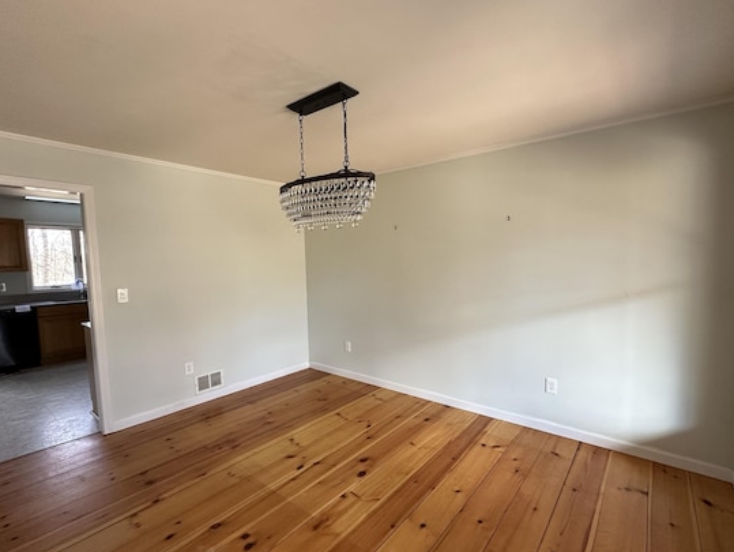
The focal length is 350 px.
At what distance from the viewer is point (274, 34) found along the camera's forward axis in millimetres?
1504

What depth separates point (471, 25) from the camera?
1.42 meters

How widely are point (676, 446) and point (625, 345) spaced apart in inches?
28.8

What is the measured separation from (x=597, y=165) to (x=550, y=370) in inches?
63.5

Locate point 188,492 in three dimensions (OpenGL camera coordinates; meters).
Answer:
(-1.14, -1.40, -2.32)

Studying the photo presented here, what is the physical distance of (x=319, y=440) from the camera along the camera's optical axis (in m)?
2.88

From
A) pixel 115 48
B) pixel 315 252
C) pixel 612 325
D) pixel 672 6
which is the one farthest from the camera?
pixel 315 252

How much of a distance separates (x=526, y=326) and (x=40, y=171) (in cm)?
398

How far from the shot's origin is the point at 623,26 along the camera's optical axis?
141cm

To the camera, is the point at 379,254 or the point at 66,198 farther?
the point at 66,198

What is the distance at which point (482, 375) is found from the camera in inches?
125

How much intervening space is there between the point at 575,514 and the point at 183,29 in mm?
3067

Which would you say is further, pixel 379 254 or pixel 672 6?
pixel 379 254

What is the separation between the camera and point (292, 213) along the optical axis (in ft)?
7.21

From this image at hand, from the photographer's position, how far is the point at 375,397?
372 cm

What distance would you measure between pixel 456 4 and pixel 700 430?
2.89 metres

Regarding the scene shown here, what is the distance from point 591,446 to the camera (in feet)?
8.50

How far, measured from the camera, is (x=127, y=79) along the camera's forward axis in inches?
74.0

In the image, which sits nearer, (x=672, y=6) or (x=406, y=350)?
(x=672, y=6)

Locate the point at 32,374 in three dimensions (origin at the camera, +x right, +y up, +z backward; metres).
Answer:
(-4.40, -1.31, -4.94)

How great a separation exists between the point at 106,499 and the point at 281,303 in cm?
249

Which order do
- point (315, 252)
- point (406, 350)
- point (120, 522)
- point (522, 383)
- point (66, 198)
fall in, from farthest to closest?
point (66, 198)
point (315, 252)
point (406, 350)
point (522, 383)
point (120, 522)

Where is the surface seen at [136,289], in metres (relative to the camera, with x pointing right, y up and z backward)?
(-2.05, -0.13, -3.33)
